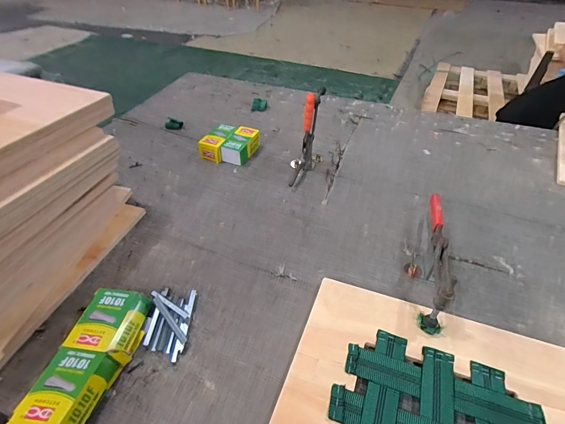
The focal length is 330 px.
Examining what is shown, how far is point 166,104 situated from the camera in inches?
45.24

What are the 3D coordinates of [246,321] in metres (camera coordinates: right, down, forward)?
(-0.064, 0.193, 0.584)

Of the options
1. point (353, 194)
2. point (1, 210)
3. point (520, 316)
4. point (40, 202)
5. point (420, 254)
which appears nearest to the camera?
point (1, 210)

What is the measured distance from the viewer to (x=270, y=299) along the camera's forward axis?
0.612 metres

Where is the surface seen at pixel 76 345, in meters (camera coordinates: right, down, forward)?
(-0.318, 0.207, 0.511)

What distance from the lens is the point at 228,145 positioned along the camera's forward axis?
0.907 metres

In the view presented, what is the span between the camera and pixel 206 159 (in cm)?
91.5

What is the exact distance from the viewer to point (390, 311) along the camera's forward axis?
58.2 cm

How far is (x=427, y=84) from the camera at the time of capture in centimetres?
239.0

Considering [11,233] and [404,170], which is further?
[404,170]

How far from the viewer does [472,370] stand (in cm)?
50.8

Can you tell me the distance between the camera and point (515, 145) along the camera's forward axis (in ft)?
3.282

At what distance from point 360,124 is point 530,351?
2.521 ft

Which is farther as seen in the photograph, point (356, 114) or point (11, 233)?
point (356, 114)

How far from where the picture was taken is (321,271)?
66.2 cm

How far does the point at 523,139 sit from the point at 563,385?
786 mm

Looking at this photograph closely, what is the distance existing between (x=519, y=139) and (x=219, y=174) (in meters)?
0.922

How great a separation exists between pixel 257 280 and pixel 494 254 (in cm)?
49.8

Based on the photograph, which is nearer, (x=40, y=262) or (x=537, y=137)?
(x=40, y=262)

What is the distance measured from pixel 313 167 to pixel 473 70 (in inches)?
87.33

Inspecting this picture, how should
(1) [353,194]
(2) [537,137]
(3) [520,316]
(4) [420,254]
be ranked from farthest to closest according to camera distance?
(2) [537,137] → (1) [353,194] → (4) [420,254] → (3) [520,316]

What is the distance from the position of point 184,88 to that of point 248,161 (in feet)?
1.693

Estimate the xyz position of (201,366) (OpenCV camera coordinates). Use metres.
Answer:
(-0.128, 0.245, 0.526)
